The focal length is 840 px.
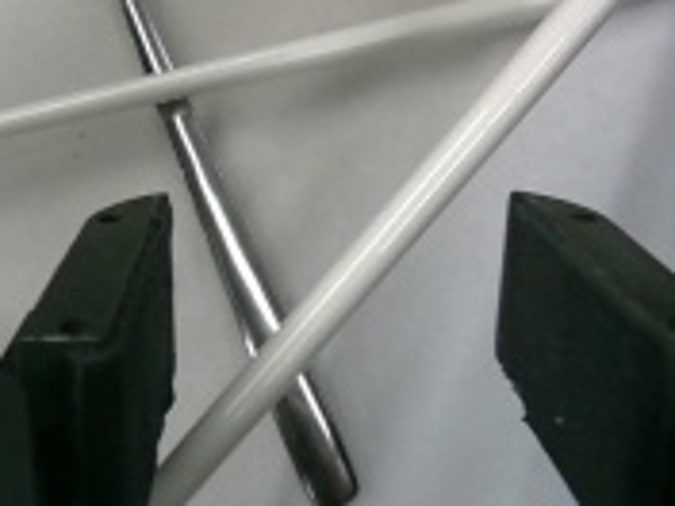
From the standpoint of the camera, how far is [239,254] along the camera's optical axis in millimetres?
162

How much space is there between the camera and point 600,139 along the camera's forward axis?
0.17 m

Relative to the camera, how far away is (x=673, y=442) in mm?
71

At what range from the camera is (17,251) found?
0.17 m

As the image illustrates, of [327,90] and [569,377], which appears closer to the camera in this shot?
[569,377]

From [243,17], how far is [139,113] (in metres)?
0.03

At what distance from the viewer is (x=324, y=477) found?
15.2cm

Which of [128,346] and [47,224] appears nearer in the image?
[128,346]

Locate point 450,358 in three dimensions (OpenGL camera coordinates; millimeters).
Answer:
(21, -20, -160)

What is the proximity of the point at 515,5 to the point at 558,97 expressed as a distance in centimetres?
2.3

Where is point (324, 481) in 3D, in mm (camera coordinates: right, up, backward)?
(-3, -41, -152)

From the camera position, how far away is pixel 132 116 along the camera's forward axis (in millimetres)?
176

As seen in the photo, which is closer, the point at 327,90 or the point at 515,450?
the point at 515,450

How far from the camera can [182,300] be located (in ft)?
0.54

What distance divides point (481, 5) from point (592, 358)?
0.12 meters

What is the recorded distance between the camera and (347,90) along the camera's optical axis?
17.6cm

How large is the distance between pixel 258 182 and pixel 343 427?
0.170 feet
